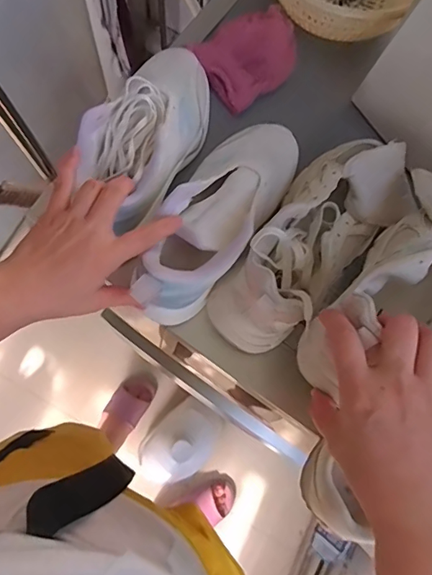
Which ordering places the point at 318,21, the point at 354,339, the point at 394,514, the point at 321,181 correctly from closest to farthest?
the point at 394,514
the point at 354,339
the point at 321,181
the point at 318,21

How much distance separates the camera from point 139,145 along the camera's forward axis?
0.463m

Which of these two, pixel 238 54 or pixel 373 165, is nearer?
pixel 373 165

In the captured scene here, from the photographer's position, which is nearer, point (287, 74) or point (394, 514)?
point (394, 514)

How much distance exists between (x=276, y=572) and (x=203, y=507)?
0.241 m

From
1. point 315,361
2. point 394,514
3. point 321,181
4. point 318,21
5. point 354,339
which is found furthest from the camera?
point 318,21

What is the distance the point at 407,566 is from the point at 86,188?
0.352 m

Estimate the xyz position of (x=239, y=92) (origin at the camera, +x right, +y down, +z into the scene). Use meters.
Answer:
(0.028, -0.234, 0.547)

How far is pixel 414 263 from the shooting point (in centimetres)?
38.1

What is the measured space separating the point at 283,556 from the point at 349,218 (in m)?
1.025

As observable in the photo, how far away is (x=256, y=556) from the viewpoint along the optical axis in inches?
46.84

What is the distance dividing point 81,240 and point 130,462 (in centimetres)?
90.8

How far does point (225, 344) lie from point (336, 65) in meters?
0.370

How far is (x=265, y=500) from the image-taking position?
3.987ft

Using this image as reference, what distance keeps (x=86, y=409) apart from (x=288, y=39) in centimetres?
100.0

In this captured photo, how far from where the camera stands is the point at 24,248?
383 millimetres

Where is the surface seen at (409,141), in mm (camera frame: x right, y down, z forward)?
(219, -166, 532)

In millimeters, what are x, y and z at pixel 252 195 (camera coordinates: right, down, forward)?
(35, -92, 463)

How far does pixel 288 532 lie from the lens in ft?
3.964

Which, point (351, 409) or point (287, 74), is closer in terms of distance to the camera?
point (351, 409)

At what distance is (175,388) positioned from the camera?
123.4 cm

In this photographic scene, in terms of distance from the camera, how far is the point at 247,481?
4.013ft

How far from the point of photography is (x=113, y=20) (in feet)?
3.030
